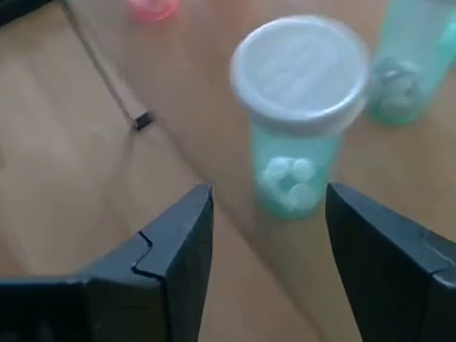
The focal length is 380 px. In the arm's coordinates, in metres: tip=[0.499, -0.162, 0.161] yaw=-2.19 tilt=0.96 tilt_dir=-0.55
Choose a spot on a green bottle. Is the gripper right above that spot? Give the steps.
Green bottle: at (299, 115)
Where the gripper would land: (276, 197)
Offset right in the picture ≈ 0.005 m
Offset up in the picture ≈ 0.001 m
Picture right, in the arm's axes = (cos(yaw), sin(yaw)) = (cos(-2.19), sin(-2.19)) = (-0.580, -0.814)
Picture up, in the arm's axes = (-sin(yaw), cos(yaw)) = (0.814, -0.580)
Move = offset right × picture right + offset up × picture up = 0.005 × (-0.580, -0.814) + 0.001 × (0.814, -0.580) = (-0.002, -0.005) m
Goal = tip + move = (0.499, -0.162) + (-0.002, -0.005) = (0.497, -0.167) m
Length of the move = √((-0.002)² + (-0.005)²) = 0.005 m
Lined up (within 0.02 m)? 0.005 < 0.02, so yes
